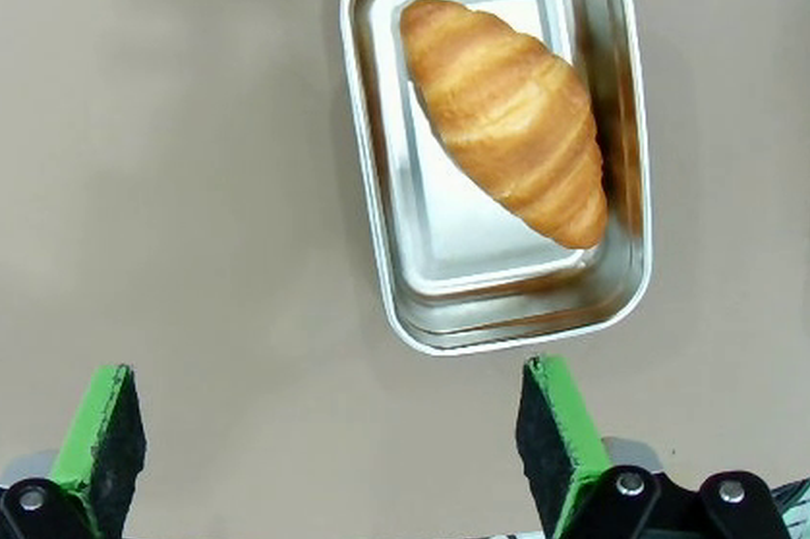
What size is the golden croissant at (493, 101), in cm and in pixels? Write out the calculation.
Actual size: about 12.0 cm
Endpoints: (400, 29), (602, 186)
Size in the image = sqrt((602 - 400)^2 + (186 - 29)^2) = 256 px
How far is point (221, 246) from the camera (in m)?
0.366
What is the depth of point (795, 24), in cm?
32.1
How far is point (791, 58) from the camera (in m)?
0.325
